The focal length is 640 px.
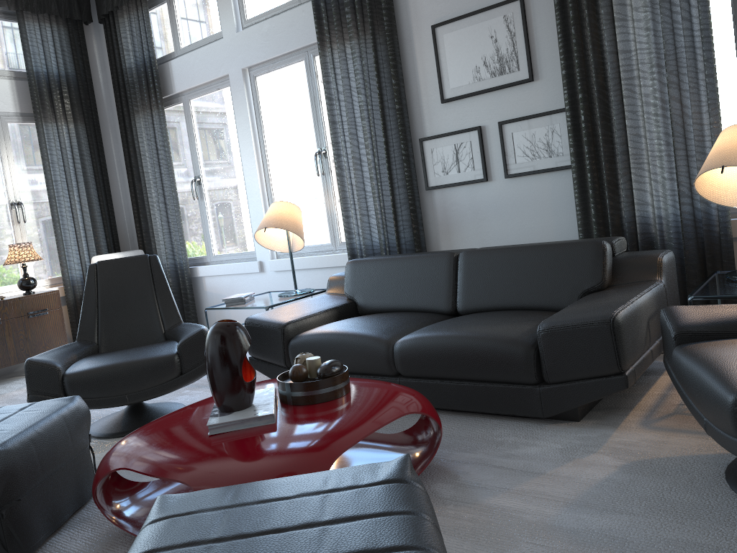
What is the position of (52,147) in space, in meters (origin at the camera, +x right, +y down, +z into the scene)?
(-2.65, -0.87, 5.35)

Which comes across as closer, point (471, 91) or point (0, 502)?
point (0, 502)

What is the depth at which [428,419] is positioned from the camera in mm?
2263

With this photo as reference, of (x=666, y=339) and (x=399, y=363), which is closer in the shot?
(x=666, y=339)

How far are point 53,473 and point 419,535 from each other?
1.55 meters

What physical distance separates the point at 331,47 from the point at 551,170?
1679mm

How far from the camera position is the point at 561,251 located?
285 cm

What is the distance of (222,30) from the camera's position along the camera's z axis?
4.98 metres

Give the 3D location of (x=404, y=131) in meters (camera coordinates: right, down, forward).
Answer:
(0.22, -0.75, 3.98)

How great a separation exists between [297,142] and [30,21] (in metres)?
2.59

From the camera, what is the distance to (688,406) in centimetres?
186

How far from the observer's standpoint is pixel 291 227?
154 inches

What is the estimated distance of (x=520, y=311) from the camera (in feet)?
9.43

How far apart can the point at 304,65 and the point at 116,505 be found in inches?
131

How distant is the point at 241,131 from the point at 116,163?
1.69m

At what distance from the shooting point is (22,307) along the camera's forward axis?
4.73m

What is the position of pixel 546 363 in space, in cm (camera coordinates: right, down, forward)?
(64, 40, 229)

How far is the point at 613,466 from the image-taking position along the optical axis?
6.40 ft

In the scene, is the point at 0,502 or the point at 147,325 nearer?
the point at 0,502

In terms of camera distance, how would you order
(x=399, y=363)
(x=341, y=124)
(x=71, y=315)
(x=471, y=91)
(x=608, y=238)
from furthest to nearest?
(x=71, y=315)
(x=341, y=124)
(x=471, y=91)
(x=608, y=238)
(x=399, y=363)

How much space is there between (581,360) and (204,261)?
394 cm

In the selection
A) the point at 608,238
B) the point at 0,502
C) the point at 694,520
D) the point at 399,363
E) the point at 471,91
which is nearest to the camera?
the point at 694,520

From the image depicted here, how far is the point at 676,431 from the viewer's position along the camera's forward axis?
2.15 metres
